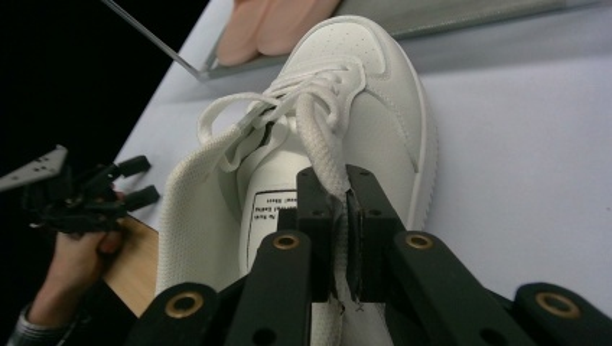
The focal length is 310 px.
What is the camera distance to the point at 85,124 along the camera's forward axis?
0.99 meters

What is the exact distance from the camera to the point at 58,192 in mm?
364

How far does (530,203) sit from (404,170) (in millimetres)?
74

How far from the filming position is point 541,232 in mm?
159

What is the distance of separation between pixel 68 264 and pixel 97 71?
80.0 centimetres

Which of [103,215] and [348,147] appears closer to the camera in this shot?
[348,147]

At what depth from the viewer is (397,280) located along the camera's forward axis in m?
0.07

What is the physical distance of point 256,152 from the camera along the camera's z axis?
15.0 cm

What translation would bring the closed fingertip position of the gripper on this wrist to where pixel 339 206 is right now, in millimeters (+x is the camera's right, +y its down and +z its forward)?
(1, 3, -22)

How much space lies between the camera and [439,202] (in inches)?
7.72

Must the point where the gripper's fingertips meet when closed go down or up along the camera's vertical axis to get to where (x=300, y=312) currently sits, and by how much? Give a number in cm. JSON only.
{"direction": "down", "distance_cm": 1.7}

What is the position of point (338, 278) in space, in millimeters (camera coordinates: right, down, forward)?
(9, 30, 87)

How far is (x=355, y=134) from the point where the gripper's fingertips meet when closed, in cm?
4.1

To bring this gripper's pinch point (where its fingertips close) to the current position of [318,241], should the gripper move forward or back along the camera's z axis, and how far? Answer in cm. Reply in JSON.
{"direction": "back", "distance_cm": 3.3}

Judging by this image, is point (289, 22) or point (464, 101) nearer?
point (464, 101)

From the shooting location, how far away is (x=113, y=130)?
1.05 m

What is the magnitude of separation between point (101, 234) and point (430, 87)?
0.42 metres

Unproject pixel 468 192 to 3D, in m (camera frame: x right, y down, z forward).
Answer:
(0.098, 0.012, 0.188)

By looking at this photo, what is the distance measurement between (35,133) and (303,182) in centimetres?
114.4

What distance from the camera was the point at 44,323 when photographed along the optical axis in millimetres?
403

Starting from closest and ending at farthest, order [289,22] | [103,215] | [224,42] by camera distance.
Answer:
[289,22] → [103,215] → [224,42]

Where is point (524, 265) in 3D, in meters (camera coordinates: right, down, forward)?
(0.111, 0.047, 0.158)

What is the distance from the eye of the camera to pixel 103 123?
1023mm

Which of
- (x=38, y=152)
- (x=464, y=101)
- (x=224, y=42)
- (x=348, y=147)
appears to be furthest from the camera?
(x=38, y=152)

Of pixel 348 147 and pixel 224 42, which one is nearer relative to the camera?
pixel 348 147

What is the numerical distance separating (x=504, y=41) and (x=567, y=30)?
3.4 centimetres

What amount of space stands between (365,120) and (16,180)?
38.9 centimetres
